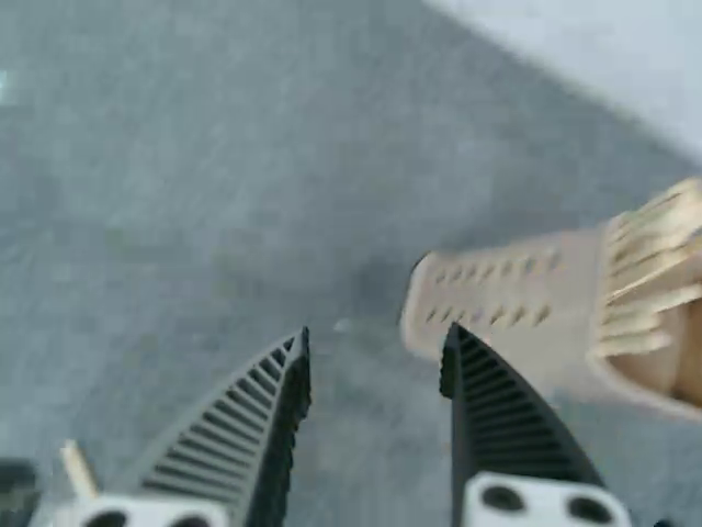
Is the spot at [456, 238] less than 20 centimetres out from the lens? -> no
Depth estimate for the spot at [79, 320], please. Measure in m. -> 0.27 metres
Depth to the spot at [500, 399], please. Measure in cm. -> 10 centimetres
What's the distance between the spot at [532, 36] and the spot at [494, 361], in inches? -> 15 inches
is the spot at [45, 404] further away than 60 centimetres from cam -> no
